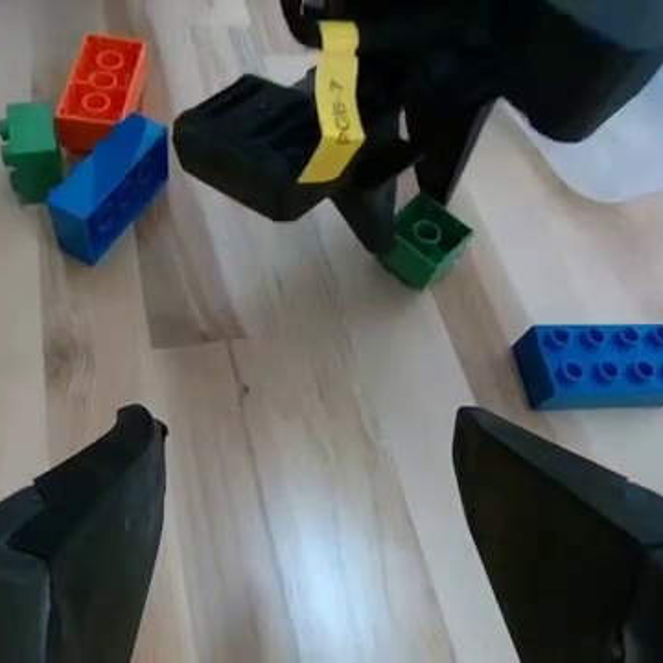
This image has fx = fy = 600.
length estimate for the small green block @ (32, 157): 44 millimetres
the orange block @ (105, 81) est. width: 38 millimetres
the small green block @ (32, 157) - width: 24 millimetres
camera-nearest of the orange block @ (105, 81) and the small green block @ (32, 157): the small green block
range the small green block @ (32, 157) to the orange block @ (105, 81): 68 millimetres
